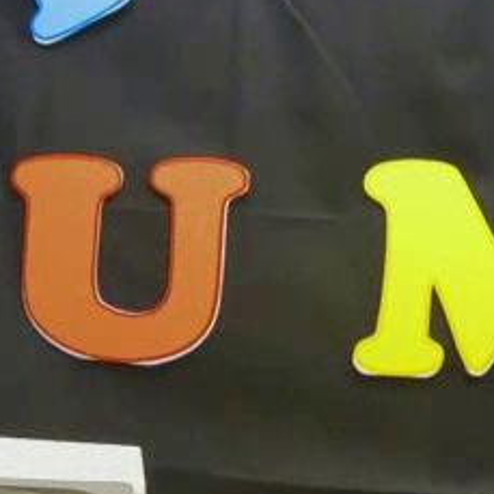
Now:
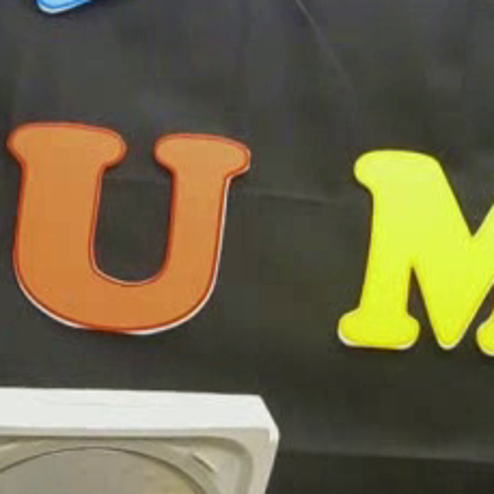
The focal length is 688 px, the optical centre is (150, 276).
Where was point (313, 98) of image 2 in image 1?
[316, 108]
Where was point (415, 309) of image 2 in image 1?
[438, 333]
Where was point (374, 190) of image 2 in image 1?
[387, 205]
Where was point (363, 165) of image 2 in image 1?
[374, 177]
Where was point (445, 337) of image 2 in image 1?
[474, 363]
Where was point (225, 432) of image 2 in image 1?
[77, 484]
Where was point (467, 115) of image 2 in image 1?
[487, 114]
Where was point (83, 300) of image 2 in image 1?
[90, 333]
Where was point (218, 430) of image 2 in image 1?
[70, 482]
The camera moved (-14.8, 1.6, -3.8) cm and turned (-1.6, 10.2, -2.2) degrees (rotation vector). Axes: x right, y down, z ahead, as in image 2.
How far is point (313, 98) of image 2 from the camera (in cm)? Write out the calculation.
Match in image 1: (316, 108)
Lens distortion: too large to triangulate
Estimated depth ≈ 85.0 cm
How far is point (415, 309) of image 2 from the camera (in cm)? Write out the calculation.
Match in image 1: (438, 333)
Lens distortion: too large to triangulate
Estimated depth ≈ 84.7 cm
